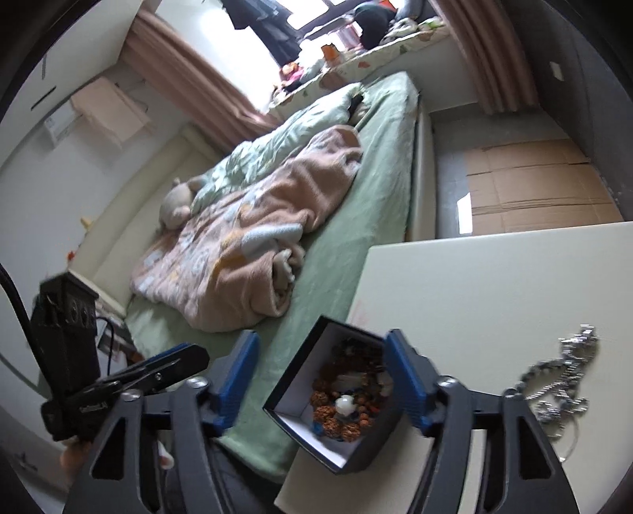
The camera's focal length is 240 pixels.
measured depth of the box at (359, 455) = 13.9 centimeters
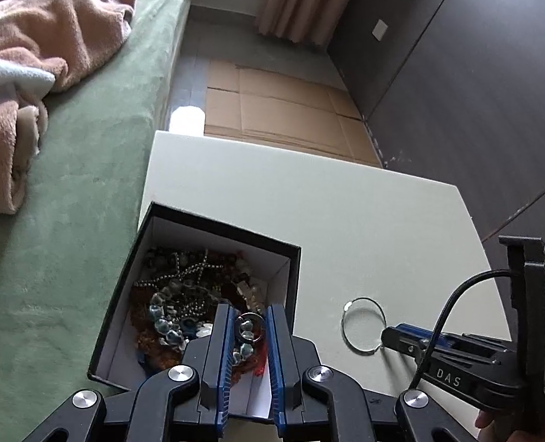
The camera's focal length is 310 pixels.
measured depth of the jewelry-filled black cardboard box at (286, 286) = 20.0 centimeters
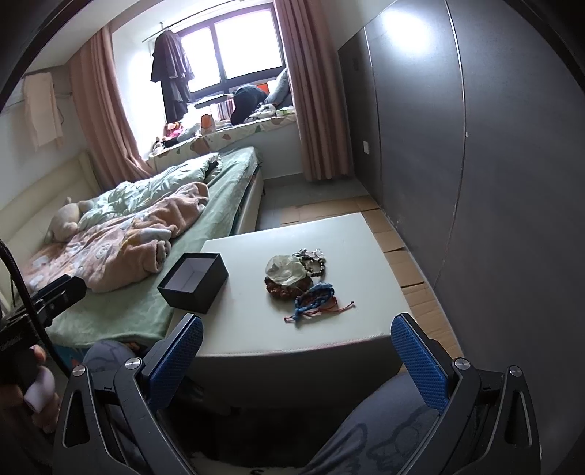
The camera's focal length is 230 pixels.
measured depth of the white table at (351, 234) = 50.6 centimeters
